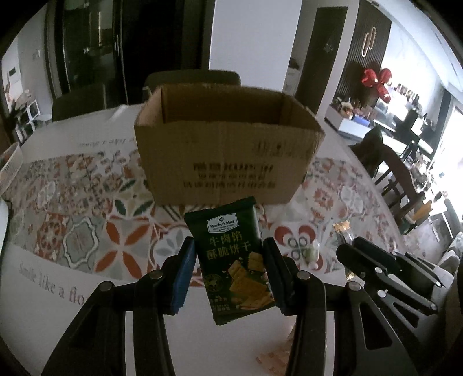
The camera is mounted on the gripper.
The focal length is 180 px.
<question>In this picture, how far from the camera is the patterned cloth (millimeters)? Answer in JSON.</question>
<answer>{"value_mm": 227}</answer>
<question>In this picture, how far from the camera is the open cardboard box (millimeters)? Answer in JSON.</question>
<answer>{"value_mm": 206}</answer>
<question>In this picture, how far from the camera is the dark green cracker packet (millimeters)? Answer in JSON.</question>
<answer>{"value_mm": 110}</answer>
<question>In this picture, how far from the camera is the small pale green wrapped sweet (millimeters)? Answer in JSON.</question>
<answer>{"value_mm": 240}</answer>
